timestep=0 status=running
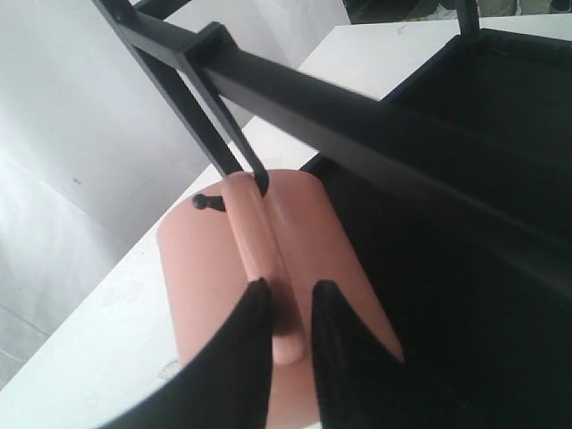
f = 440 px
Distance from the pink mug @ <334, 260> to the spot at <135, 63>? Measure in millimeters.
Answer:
Around 575mm.
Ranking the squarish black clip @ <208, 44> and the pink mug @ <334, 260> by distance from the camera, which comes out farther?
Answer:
The pink mug.
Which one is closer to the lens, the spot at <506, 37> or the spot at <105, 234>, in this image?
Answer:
That's the spot at <506, 37>.
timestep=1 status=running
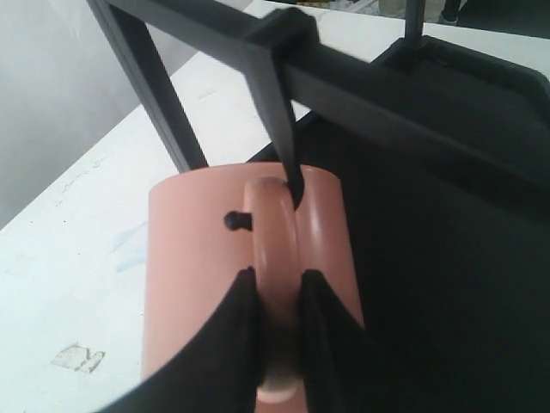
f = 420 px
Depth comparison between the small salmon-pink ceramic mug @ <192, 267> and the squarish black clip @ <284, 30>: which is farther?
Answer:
The small salmon-pink ceramic mug is further away.
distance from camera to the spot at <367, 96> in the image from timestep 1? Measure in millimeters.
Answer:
Estimated at 77mm.
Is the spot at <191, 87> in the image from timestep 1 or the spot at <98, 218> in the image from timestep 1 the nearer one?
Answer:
The spot at <98, 218> in the image from timestep 1 is closer.
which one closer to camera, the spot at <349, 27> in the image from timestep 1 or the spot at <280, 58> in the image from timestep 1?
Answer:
The spot at <280, 58> in the image from timestep 1 sits closer.
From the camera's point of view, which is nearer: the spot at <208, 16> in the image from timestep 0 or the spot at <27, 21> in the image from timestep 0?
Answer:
It's the spot at <27, 21> in the image from timestep 0.
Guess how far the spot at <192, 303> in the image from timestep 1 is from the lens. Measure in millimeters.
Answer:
It's roughly 124mm from the lens.
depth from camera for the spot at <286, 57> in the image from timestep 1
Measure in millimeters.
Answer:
Its depth is about 83mm.
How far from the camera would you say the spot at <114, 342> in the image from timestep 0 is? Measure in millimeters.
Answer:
It's 525mm away.
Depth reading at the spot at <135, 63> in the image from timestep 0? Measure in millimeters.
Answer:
Close to 649mm.
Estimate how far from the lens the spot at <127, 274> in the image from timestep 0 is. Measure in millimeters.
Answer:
Close to 609mm.
